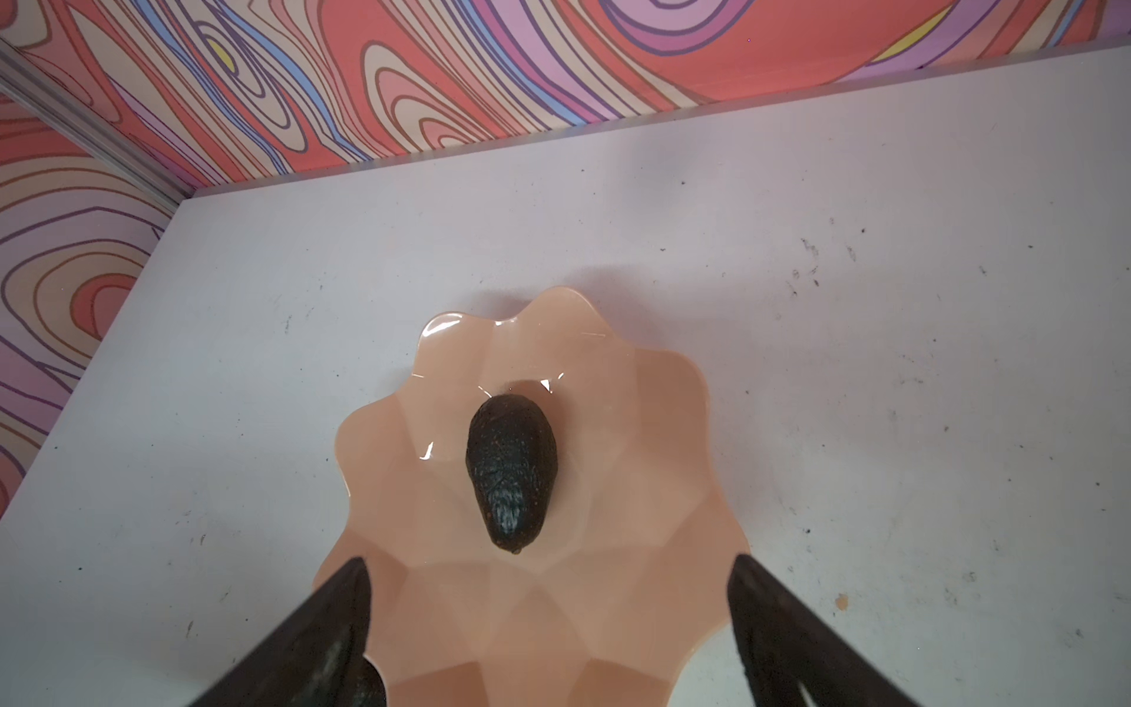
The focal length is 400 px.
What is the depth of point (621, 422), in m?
0.268
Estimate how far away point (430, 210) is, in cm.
43.9
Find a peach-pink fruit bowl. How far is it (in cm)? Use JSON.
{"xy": [611, 611], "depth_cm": 22.6}
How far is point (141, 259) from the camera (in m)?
0.600
